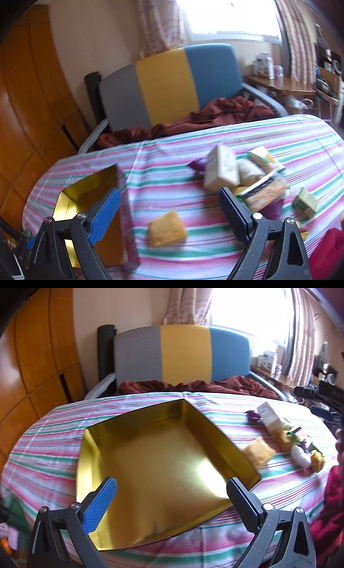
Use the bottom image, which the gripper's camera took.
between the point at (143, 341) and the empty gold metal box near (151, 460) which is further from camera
The point at (143, 341), it's more distant.

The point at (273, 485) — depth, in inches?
The camera is 7.7in from the point at (273, 485).

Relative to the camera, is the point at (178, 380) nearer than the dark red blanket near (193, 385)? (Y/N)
N

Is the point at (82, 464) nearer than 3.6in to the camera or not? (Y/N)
N

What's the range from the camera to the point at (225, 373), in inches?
It's roughly 35.2in from the lens.

